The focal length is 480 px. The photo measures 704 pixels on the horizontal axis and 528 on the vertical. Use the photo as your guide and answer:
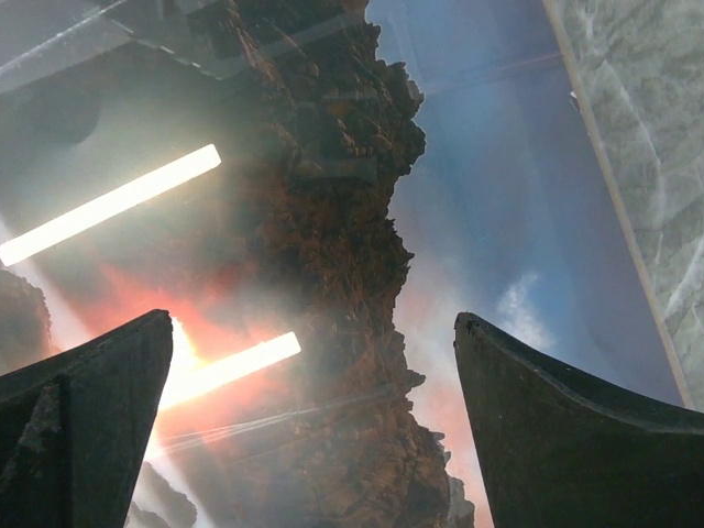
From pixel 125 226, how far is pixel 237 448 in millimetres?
102

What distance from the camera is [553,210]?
0.596 ft

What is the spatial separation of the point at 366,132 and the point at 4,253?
0.473ft

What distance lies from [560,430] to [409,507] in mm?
148

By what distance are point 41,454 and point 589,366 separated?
0.190 metres

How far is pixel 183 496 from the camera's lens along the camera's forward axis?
20.5 cm

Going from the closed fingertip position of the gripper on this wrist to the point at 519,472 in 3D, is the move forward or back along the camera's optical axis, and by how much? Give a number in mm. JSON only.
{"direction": "back", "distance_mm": 50}

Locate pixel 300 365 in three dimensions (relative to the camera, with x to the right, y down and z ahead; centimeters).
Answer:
(-2.1, 4.0, 18.9)

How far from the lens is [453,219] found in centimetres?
18.1

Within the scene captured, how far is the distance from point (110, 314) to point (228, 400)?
58 mm

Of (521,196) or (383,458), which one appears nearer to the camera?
(521,196)

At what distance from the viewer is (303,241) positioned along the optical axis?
0.177 meters

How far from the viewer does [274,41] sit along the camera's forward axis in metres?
0.161

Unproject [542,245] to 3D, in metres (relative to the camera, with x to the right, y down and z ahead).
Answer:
(0.072, -0.007, 0.184)

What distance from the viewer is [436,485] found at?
206 millimetres

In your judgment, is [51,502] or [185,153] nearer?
[51,502]

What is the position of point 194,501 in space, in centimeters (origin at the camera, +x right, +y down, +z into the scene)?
(-6.9, 10.4, 20.6)

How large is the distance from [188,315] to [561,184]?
0.491 feet

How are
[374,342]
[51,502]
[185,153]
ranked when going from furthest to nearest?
[374,342]
[185,153]
[51,502]

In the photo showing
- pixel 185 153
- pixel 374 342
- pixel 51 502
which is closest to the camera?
pixel 51 502

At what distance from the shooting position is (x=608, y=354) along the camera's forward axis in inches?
7.72

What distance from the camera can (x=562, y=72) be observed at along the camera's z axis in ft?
0.558

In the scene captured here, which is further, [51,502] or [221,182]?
[221,182]

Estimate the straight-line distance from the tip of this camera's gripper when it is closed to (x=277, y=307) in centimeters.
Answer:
3.8

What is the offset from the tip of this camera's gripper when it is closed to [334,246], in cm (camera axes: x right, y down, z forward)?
(0.6, -2.4, 2.9)

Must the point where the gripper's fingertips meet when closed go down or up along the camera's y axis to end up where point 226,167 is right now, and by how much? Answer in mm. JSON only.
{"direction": "up", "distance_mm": 53}

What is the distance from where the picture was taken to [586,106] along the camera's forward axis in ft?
0.568
